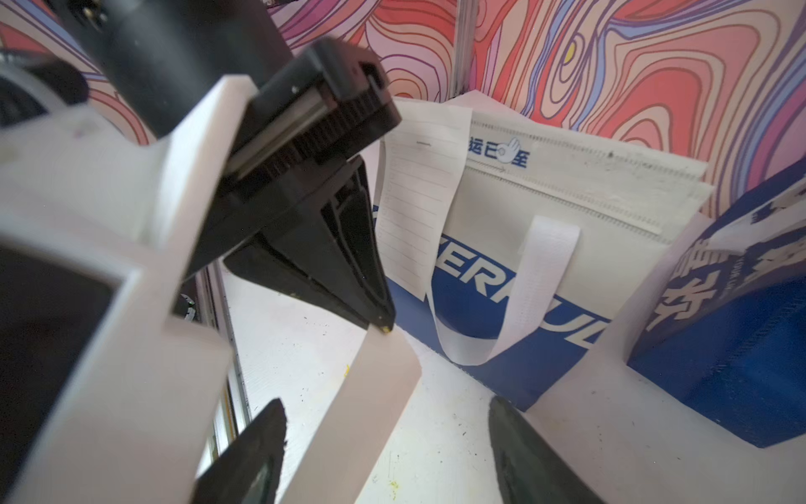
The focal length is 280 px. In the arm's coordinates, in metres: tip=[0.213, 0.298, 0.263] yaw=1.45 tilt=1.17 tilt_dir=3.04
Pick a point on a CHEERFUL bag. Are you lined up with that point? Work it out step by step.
CHEERFUL bag: pixel (566, 205)
Spot straight below the gripper: (403, 477)
Gap right in the picture ≈ 0.107 m
Gap up in the picture ≈ 0.112 m
Picture right, in the arm's axes = (cos(yaw), sin(yaw)) = (cos(1.45), sin(1.45)) = (0.121, 0.993)
Picture up, in the arm's axes = (-sin(yaw), cos(yaw)) = (-0.993, 0.121)
Move = gap right × picture right + gap up × picture up = 0.107 × (0.121, 0.993) + 0.112 × (-0.993, 0.121) = (-0.098, 0.120) m
New position = tip + move = (0.213, 0.298) + (-0.098, 0.120) = (0.115, 0.418) m
Length of the move = √((-0.098)² + 0.120²) = 0.155 m
Lined up (within 0.02 m)? 0.155 ≥ 0.02, so no
